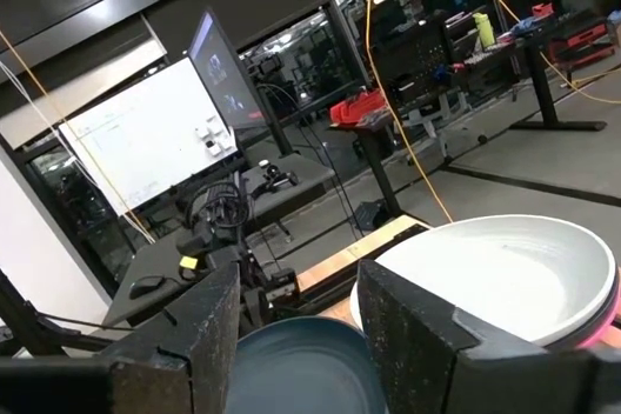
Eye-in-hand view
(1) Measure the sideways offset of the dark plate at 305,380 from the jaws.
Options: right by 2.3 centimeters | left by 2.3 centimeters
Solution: right by 2.3 centimeters
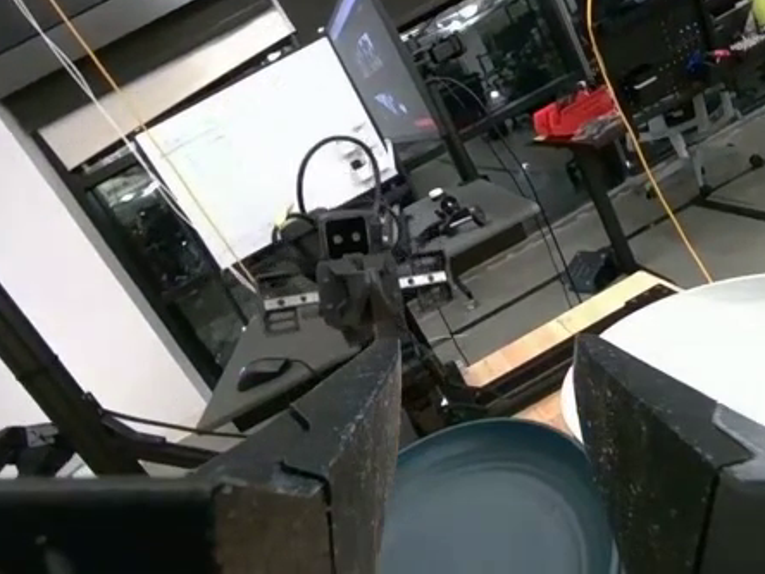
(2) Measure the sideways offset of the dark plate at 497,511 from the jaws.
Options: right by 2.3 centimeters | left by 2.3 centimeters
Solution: right by 2.3 centimeters
